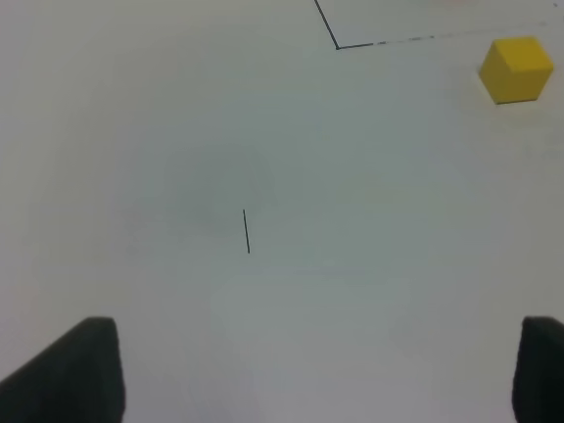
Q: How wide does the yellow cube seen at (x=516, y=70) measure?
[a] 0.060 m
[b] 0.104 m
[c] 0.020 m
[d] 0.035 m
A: [a] 0.060 m
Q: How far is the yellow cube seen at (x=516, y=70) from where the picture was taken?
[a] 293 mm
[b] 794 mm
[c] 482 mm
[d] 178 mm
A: [c] 482 mm
